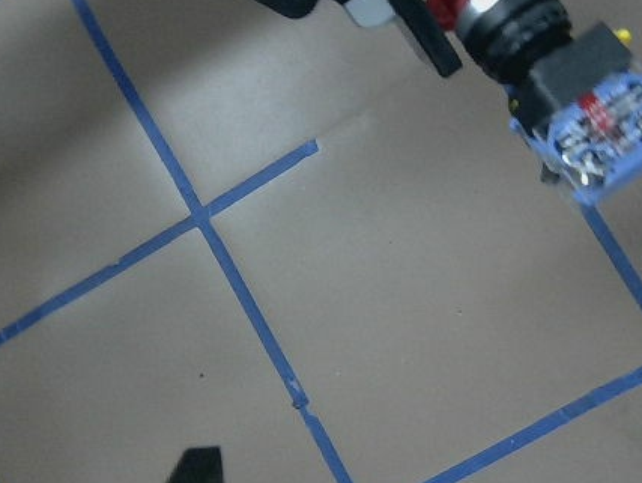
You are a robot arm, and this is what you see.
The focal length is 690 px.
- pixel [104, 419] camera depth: 54.1 centimetres
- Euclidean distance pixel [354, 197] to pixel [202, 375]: 17.1 centimetres
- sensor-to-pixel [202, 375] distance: 52.2 centimetres
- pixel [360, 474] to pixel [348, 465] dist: 1.0 centimetres
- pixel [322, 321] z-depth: 49.9 centimetres
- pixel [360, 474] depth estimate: 49.4 centimetres
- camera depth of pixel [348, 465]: 49.6 centimetres
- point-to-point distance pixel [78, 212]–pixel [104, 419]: 15.5 centimetres
